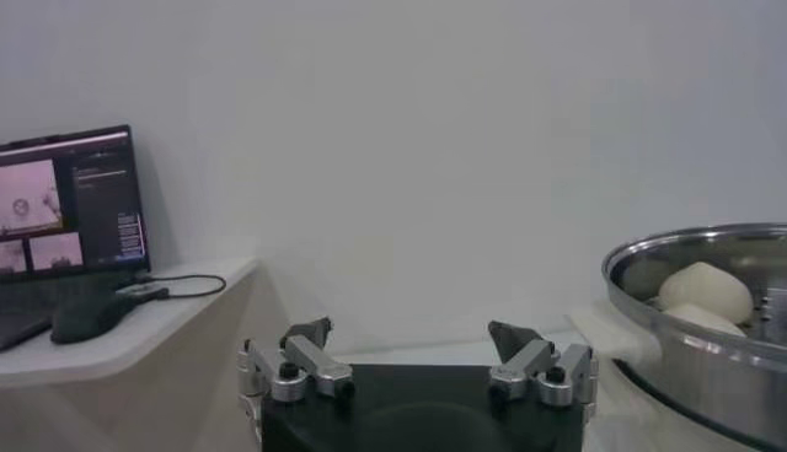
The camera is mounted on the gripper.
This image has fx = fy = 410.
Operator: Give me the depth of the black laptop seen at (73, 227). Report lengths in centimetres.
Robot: 68.4
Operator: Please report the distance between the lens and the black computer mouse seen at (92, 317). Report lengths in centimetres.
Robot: 45.5
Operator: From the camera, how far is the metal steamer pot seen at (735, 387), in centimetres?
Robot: 25.8
